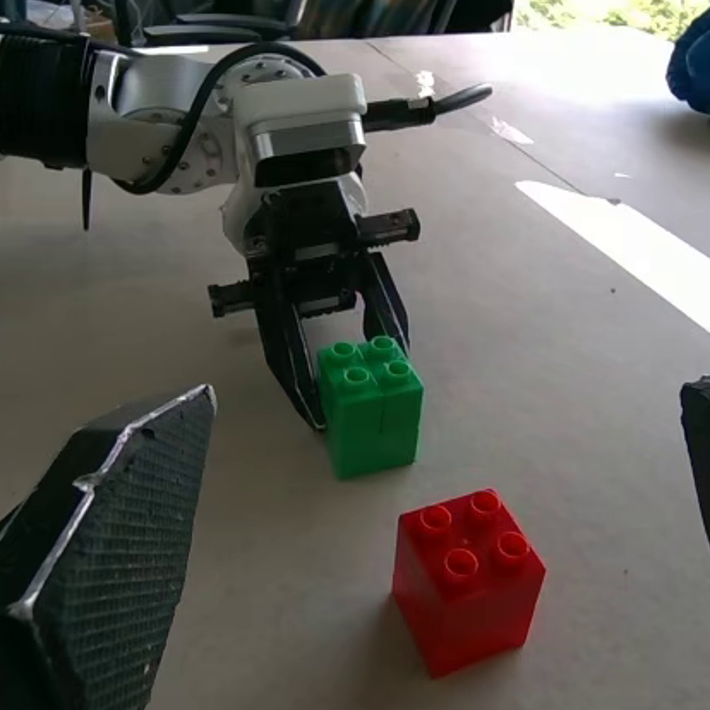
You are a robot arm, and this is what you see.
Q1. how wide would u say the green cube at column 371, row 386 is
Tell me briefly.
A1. Maybe 3 cm.

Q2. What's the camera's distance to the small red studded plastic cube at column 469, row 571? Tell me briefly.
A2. The small red studded plastic cube at column 469, row 571 sits about 17 cm away.

